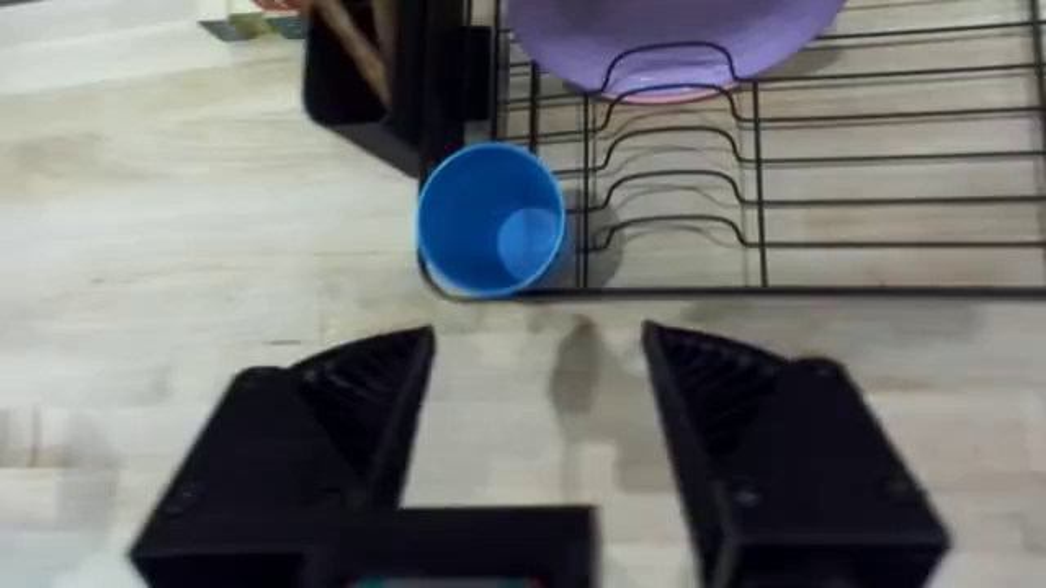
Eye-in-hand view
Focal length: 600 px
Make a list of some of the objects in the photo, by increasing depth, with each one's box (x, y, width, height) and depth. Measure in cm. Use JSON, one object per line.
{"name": "wooden utensil", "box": [311, 0, 80, 108], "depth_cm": 34.3}
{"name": "black utensil holder", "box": [304, 0, 188, 176], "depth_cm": 35.4}
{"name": "purple bowl", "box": [507, 0, 338, 101], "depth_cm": 36.8}
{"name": "black wire dish rack", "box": [458, 0, 588, 299], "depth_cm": 37.8}
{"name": "blue plastic cup", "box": [417, 144, 150, 153], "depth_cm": 38.0}

